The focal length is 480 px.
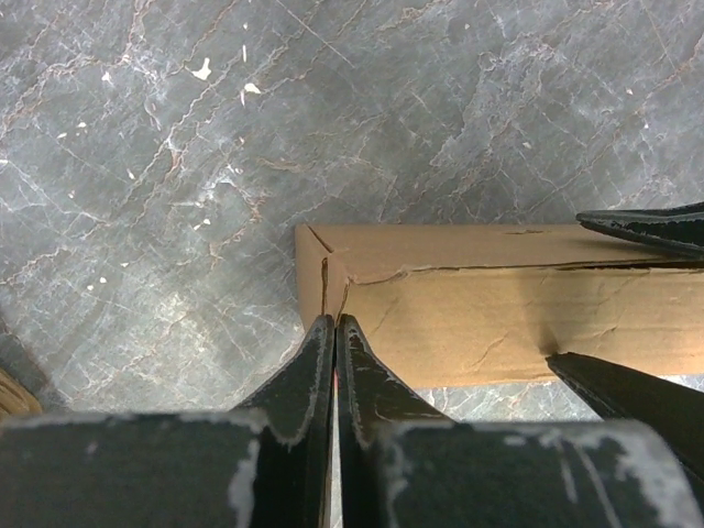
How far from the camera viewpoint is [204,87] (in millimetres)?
238

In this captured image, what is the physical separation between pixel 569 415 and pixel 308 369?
0.890 feet

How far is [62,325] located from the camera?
9.44 inches

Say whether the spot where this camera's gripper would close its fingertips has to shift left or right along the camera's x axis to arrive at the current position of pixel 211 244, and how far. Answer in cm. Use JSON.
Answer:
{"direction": "left", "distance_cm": 6.9}

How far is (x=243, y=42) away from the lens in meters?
0.238

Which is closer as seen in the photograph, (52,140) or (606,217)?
(606,217)

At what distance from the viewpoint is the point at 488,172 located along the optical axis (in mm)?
275

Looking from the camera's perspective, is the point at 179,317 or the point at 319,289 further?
the point at 179,317

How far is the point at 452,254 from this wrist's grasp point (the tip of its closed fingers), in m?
0.073

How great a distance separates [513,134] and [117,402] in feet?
0.870

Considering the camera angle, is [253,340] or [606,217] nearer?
[606,217]

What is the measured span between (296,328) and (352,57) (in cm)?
14.9

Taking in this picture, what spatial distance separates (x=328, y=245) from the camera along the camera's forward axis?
0.690 ft

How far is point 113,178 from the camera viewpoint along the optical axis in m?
0.235

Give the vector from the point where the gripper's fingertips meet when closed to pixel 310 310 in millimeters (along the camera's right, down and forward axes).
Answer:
(-15, 3, 77)

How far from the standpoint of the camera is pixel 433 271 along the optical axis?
176 mm

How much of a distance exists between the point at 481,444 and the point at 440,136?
0.824 ft

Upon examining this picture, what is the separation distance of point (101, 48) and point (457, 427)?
0.848ft

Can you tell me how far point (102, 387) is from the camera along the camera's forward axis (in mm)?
248

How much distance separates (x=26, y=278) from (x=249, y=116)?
0.455 feet

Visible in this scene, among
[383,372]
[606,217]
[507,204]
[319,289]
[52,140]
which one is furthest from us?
[507,204]

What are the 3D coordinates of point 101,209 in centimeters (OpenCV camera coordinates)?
(-12.6, -2.7, 23.6)

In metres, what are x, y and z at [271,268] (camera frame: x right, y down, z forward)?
(-0.044, 0.003, 0.257)

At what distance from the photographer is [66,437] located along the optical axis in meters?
0.032

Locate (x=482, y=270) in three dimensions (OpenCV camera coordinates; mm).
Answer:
(49, 2, 180)

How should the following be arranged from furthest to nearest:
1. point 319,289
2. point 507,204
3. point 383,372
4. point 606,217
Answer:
point 507,204
point 319,289
point 606,217
point 383,372

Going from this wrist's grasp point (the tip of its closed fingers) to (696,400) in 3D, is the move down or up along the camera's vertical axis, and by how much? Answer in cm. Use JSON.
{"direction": "down", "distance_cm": 2.7}
